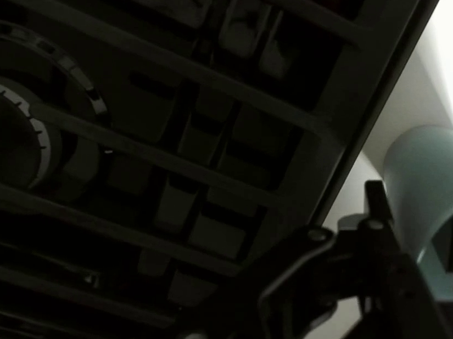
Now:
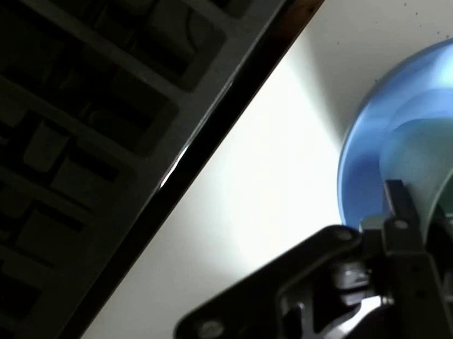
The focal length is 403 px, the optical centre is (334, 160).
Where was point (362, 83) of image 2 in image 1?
out of view
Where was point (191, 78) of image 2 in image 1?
[371, 12]
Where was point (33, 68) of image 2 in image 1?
[179, 52]
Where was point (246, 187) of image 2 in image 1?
hidden
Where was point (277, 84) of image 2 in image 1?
[447, 11]
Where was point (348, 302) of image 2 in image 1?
on the gripper
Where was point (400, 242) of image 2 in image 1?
on the gripper
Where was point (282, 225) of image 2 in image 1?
out of view
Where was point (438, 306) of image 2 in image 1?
on the gripper
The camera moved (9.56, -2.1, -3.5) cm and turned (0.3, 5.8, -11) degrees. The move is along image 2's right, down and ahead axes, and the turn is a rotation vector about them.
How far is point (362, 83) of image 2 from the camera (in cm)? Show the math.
In image 1: out of view, so can't triangulate
Estimated depth ≈ 28.0 cm
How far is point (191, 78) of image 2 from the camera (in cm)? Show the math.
In image 1: (371, 12)
Lens distortion: small
With the camera's turn undone = (371, 12) rotated by (-0.3, -5.8, 11) degrees = (357, 21)
Parallax in x = 357 - 191 = 166 px
Pixels from centre = 357 - 334 = 23 px
Depth = (focal length · move right - pixels from centre · move ahead) / parallax = (403 · 9.56 - 23 · (-3.5)) / 166 = (3852.68 - (-80.5)) / 166 = 3933.18 / 166 = 23.7 cm
